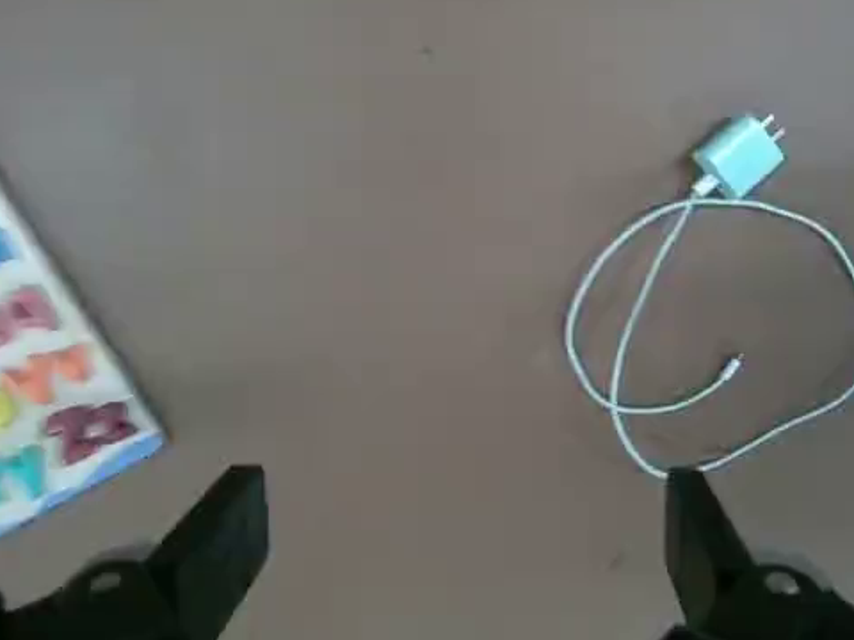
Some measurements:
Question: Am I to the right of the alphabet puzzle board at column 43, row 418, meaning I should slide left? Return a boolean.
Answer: true

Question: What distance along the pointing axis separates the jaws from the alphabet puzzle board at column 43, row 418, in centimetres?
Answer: roughly 28.3 centimetres

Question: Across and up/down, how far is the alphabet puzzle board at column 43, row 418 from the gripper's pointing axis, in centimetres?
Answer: 30.4 centimetres left / 9.5 centimetres down

